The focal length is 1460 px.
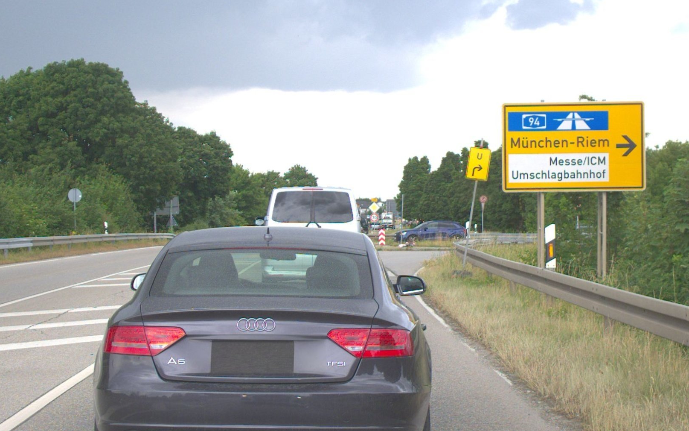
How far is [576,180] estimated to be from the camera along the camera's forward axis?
24.7 metres

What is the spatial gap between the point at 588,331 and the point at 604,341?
160 cm

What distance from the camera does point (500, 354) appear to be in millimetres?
15359

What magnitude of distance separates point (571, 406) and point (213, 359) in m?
4.73

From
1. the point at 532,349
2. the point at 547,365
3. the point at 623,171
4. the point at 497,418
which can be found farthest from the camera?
the point at 623,171

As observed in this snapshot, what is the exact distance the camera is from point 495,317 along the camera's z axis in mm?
18534

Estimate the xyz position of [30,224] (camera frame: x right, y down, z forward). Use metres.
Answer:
(-11.37, 0.34, 52.76)

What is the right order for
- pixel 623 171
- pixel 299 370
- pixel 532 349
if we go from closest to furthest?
pixel 299 370, pixel 532 349, pixel 623 171

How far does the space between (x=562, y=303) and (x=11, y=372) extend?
765 cm

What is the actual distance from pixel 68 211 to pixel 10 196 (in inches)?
340

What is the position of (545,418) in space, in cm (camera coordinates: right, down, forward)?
(148, 148, 1076)

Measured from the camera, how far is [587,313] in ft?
57.6

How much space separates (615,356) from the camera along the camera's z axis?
12.5 m

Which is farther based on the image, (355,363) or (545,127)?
(545,127)

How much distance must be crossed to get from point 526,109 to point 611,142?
153 centimetres

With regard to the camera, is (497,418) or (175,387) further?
(497,418)

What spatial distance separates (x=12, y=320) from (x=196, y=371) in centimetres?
1316

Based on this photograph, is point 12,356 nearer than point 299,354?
No

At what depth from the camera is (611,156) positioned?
81.1ft

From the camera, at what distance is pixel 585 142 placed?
24748 millimetres

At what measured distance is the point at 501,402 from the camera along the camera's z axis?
38.0 feet

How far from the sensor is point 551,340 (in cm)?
1475

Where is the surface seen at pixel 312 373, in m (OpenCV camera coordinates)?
(-0.15, 0.76, 7.09)
